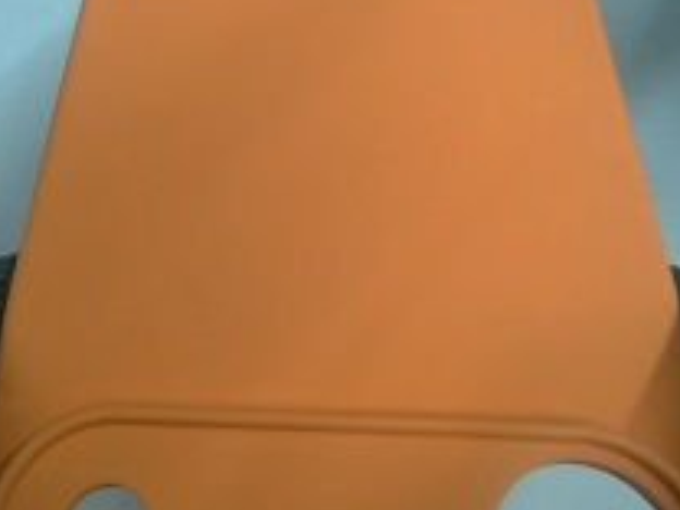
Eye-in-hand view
Say the depth of pixel (34, 436). Use centimeters. Return JSON.
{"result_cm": 6.3}
Depth to pixel (227, 361), please. Use centimeters. Return JSON.
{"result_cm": 6.8}
Does pixel (47, 34) appear closer to the camera than pixel (348, 452) in this picture? Return JSON.
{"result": false}
Distance between pixel (426, 348) and pixel (348, 452) please
Use centimeters. Return JSON.
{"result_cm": 1.3}
Can you tell how far pixel (374, 308) is from the camera? Use centimeters. Return JSON.
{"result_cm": 7.2}
Range to pixel (655, 250)? Use centimeters. Return JSON.
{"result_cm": 7.9}
does pixel (426, 348) sit further than 10 cm away from the lens
Return JSON.
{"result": false}
